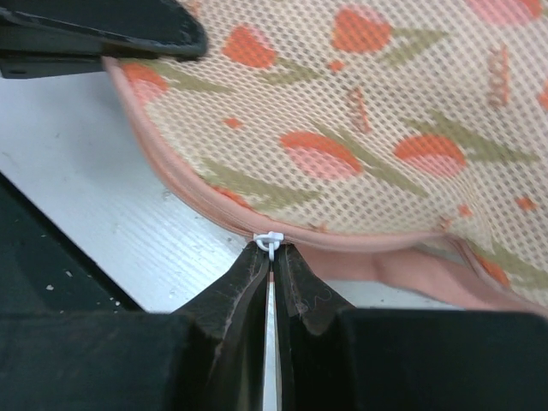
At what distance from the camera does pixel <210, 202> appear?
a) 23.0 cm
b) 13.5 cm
b
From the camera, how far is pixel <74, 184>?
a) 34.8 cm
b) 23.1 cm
b
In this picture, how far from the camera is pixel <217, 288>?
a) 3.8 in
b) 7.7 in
a
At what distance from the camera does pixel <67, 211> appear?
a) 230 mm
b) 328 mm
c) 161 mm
a
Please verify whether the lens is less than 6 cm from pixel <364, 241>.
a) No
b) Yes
a
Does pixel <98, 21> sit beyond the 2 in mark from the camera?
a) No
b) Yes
b
